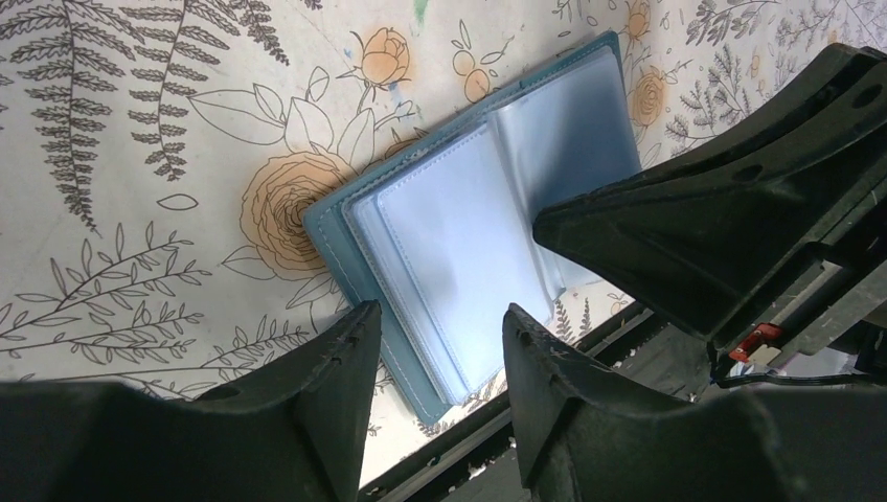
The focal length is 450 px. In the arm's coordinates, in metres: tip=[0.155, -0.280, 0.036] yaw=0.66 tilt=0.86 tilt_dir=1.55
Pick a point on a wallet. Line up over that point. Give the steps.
Wallet: pixel (419, 232)
Where the gripper would land: (415, 300)
Error right in the picture ≈ 0.001 m
Error up in the picture ≈ 0.024 m
Picture right, in the arm's axes = (cos(yaw), sin(yaw)) = (cos(0.66), sin(0.66)) = (0.790, 0.613)
Picture up, in the arm's axes = (-sin(yaw), cos(yaw)) = (-0.613, 0.790)
Move = error right × picture right + error up × picture up = 0.001 × (0.790, 0.613) + 0.024 × (-0.613, 0.790) = (-0.014, 0.020) m
Target = tip + move = (0.155, -0.280) + (-0.014, 0.020) = (0.141, -0.260) m
Length of the move = √((-0.014)² + 0.020²) = 0.024 m
Lined up before the move (within 0.02 m)? 0.024 ≥ 0.02, so no
